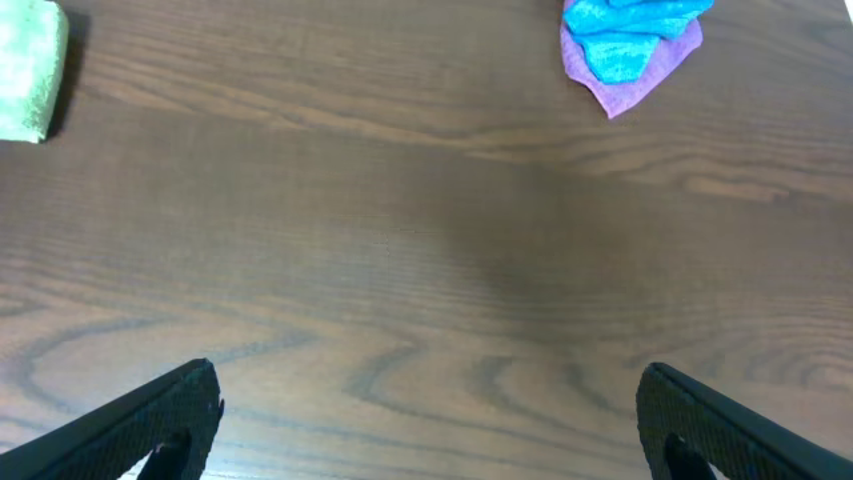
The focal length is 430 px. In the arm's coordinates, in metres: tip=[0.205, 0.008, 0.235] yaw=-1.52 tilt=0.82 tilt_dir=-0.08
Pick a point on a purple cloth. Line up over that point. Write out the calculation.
Purple cloth: pixel (617, 98)
Where the gripper would land: (378, 407)
Gap right in the image ≈ 0.235 m
Gap up in the image ≈ 0.300 m
Image right, in the arm's axes = (cos(yaw), sin(yaw)) = (cos(-1.52), sin(-1.52)) = (0.051, -0.999)
Image up, in the arm's axes = (-sin(yaw), cos(yaw)) = (0.999, 0.051)
Move = gap right × image right + gap up × image up = 0.235 × (0.051, -0.999) + 0.300 × (0.999, 0.051) = (0.312, -0.219) m
New position = tip + move = (0.205, 0.008) + (0.312, -0.219) = (0.517, -0.211) m
Length of the move = √(0.312² + (-0.219)²) = 0.381 m
Lined up to begin with (within 0.02 m)? 0.381 ≥ 0.02, so no
